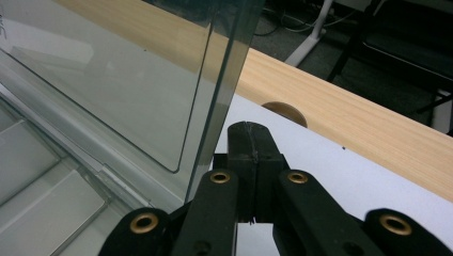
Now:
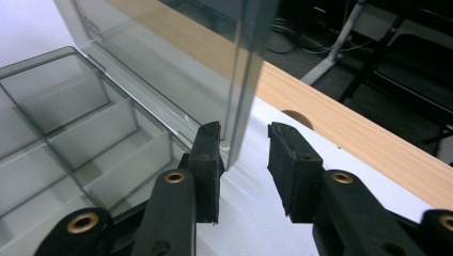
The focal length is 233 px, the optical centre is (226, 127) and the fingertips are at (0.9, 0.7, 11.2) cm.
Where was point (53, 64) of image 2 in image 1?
out of view
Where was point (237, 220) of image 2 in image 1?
out of view
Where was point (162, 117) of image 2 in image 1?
[82, 143]
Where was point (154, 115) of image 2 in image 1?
[63, 142]
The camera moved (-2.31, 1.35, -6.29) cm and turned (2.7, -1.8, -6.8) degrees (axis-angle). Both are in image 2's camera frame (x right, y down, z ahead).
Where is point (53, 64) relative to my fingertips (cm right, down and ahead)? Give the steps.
Match in image 1: out of view, so can't triangulate
Depth by eye: about 21.8 cm
Right of the camera: about -16.3 cm
Down from the camera: about -6.0 cm
Offset = (right, down, depth) - fingertips = (-16.3, -6.0, 21.8) - (0.9, 0.7, 11.2) = (-17.2, -6.7, 10.6) cm
If I closed now, would that point be between the fingertips? no
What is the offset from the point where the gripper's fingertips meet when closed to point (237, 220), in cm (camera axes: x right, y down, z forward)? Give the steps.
Match in image 1: out of view, so can't triangulate
Depth by eye: about 18.0 cm
Right of the camera = (x - centre x) * depth / focal length = (237 - 226) * 18.0 / 233 = 0.8 cm
Down from the camera = (y - centre y) * depth / focal length = (220 - 127) * 18.0 / 233 = 7.2 cm
Offset = (right, down, depth) - fingertips = (0.8, 7.2, 18.0) - (0.9, 0.7, 11.2) = (-0.1, 6.5, 6.8) cm
If I closed now, would that point be between the fingertips? no
